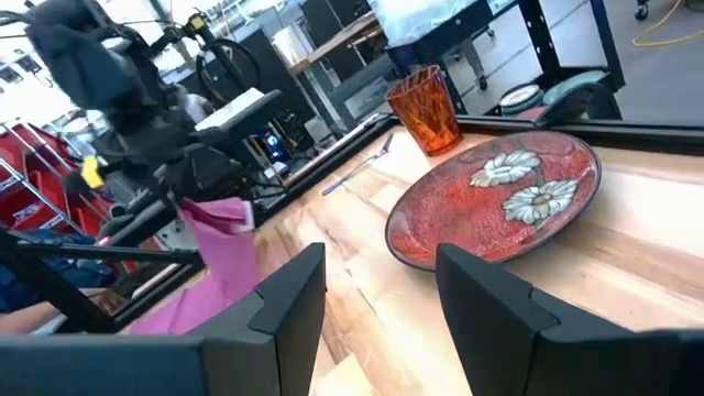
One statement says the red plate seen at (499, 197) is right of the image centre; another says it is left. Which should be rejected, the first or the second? The second
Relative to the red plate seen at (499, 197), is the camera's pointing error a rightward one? No
